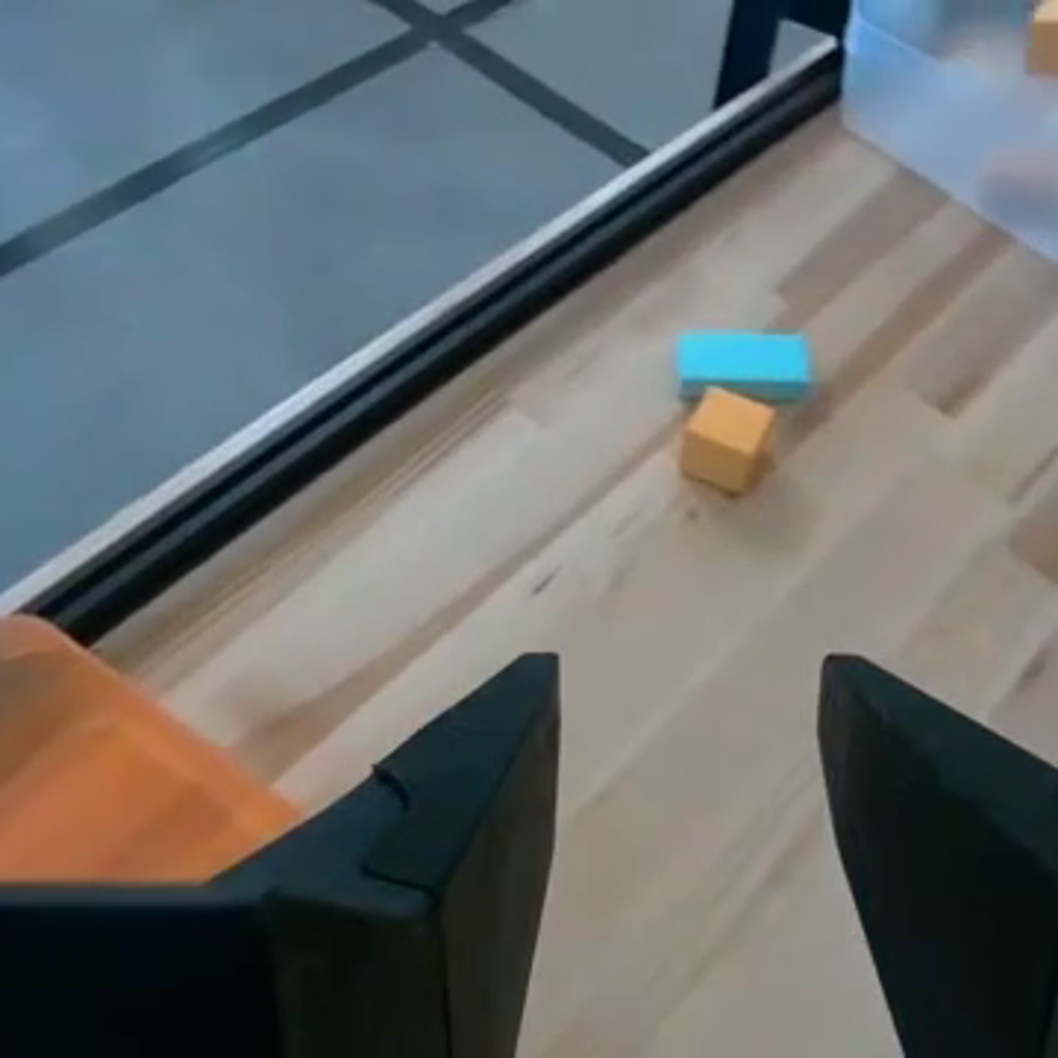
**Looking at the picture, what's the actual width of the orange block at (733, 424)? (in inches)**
roughly 1.4 inches

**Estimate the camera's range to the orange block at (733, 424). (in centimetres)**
It's 41.0 centimetres away.

